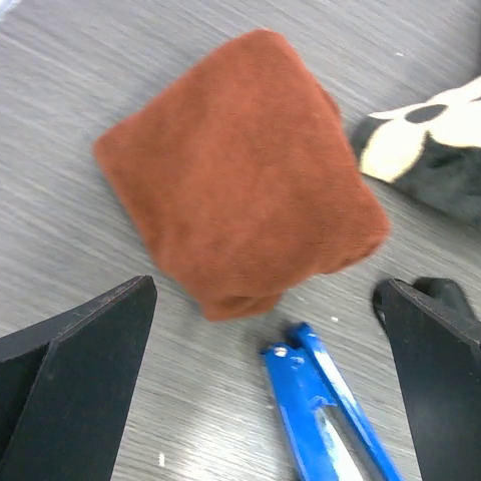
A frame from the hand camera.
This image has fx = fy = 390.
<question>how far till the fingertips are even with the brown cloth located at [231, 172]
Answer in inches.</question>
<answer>It's 3.5 inches.</answer>
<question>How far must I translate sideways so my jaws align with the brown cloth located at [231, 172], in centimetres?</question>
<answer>Something like 2.2 centimetres left.</answer>
